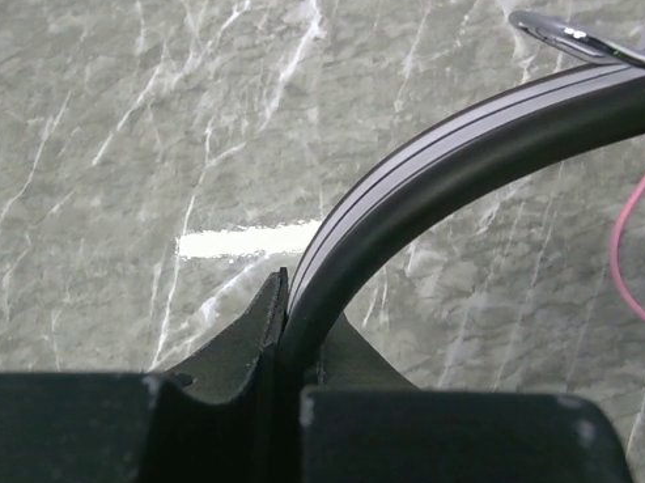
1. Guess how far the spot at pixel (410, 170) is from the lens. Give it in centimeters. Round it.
9 centimeters
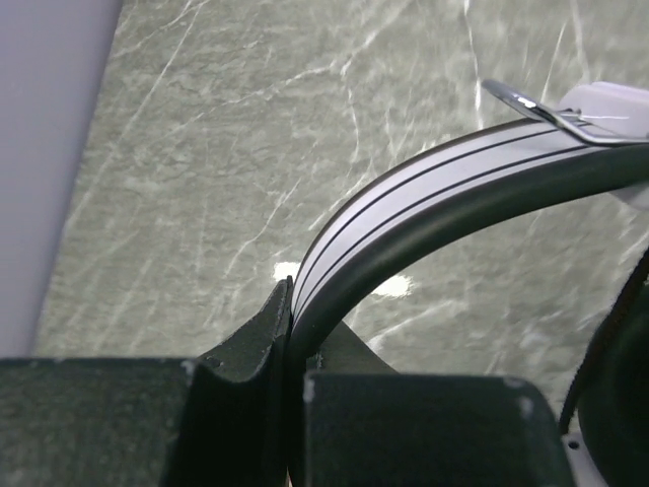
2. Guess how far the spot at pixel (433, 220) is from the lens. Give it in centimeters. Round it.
7 centimeters
